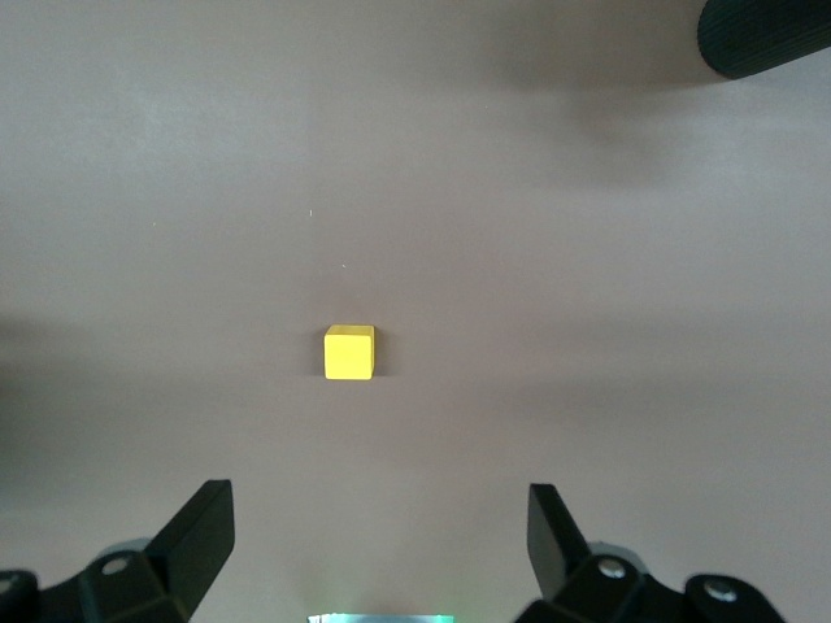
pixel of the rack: rack not visible
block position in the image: (349, 352)
